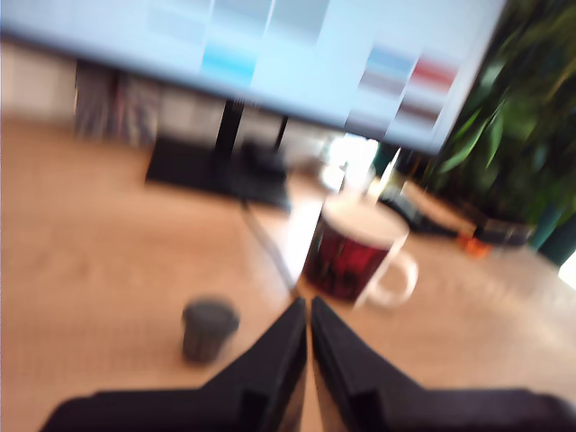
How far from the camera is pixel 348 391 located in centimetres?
7.7

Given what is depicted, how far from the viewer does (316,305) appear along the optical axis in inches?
4.84

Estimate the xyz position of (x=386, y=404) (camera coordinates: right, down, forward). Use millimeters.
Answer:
(13, 25, 55)

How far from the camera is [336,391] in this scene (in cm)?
8.5

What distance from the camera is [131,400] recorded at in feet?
0.188

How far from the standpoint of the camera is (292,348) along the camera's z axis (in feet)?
0.320

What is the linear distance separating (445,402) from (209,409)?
0.032 metres

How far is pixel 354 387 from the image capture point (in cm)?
7.8

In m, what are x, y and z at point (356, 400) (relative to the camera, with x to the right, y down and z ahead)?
(0.011, 0.031, 0.069)

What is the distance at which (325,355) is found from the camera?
0.095 meters

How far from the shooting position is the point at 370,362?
0.089 metres

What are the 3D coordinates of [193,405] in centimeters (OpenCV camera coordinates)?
(-1.3, 2.6, 5.6)

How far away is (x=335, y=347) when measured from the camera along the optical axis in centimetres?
9.6
